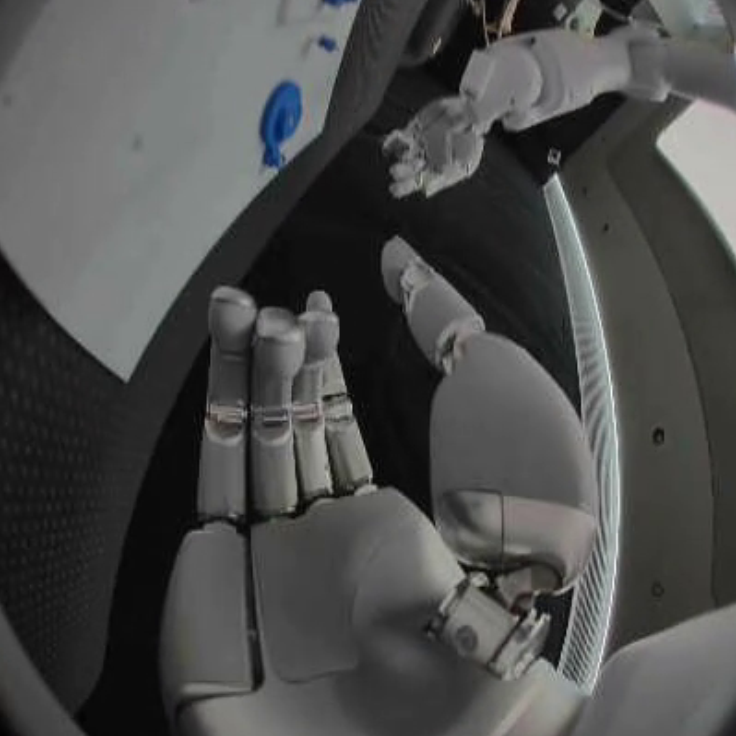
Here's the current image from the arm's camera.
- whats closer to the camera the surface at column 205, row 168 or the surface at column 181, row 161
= surface at column 181, row 161
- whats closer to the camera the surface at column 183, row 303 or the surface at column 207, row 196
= surface at column 207, row 196
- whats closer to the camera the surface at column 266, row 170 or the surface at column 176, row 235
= surface at column 176, row 235
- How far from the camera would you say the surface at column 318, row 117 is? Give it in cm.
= 28.7
